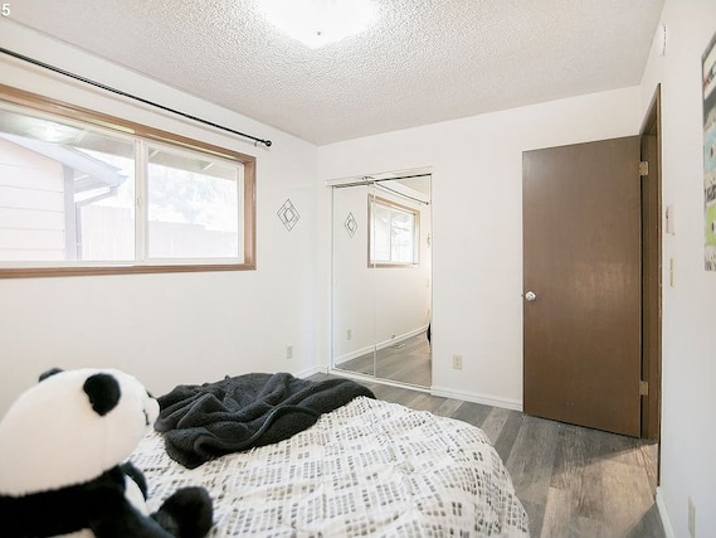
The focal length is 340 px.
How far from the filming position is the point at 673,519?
4.82ft

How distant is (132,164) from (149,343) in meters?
1.25

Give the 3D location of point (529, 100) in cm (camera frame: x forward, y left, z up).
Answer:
(274, -135, 133)

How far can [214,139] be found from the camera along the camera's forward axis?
2.84 meters

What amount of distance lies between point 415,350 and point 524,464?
1926 millimetres

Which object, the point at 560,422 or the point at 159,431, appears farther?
the point at 560,422

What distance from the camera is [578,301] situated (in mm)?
2546

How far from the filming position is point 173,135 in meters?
2.53

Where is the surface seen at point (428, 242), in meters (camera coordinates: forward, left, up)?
(3.56, -0.73, 0.27)

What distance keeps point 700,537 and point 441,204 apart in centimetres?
255

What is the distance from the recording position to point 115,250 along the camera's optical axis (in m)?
2.28

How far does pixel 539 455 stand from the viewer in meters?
2.16

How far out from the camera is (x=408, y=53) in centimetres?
212

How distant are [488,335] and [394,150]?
1975 millimetres

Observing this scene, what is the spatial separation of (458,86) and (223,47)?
63.7 inches

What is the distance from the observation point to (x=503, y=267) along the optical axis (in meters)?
2.92

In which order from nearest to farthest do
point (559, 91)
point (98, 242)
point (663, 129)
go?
point (663, 129)
point (98, 242)
point (559, 91)

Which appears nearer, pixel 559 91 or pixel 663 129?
pixel 663 129

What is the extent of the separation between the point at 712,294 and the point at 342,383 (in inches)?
57.2

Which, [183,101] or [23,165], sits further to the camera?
[183,101]

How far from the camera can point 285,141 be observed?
3498 mm

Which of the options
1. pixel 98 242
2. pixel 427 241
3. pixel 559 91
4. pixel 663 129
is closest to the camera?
pixel 663 129

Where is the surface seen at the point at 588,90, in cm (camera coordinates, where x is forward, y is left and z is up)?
(258, -171, 132)
